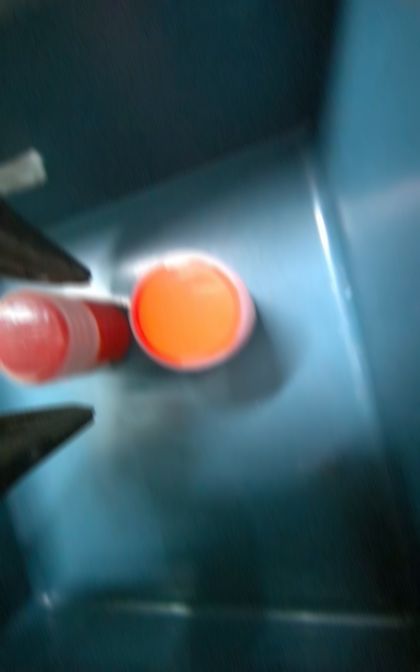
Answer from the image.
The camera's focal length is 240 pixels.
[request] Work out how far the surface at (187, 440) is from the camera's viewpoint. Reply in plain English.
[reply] The surface at (187, 440) lies at roughly 11.5 centimetres from the camera.
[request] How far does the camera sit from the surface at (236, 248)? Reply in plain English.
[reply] The surface at (236, 248) sits 10.1 centimetres from the camera.
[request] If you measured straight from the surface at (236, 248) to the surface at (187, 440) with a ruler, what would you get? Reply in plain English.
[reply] Between the surface at (236, 248) and the surface at (187, 440), the distance is 9.1 centimetres.
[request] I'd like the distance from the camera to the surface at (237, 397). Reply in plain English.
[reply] The z-distance from the camera to the surface at (237, 397) is 10.6 centimetres.
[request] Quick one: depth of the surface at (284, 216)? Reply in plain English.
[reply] The camera is separated from the surface at (284, 216) by 9.5 centimetres.
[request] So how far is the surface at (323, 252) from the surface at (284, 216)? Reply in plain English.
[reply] Measured in 3D, the distance from the surface at (323, 252) to the surface at (284, 216) is 2.1 centimetres.
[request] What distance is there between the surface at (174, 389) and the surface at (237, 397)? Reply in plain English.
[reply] The real-world distance between the surface at (174, 389) and the surface at (237, 397) is approximately 2.8 centimetres.
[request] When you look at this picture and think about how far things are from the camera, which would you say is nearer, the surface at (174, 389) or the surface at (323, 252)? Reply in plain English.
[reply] Comparing how far the surface at (174, 389) and the surface at (323, 252) are from the camera, the nearer is the surface at (323, 252).
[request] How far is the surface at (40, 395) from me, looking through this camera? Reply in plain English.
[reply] Looking through the camera, the surface at (40, 395) is about 13.1 centimetres away.
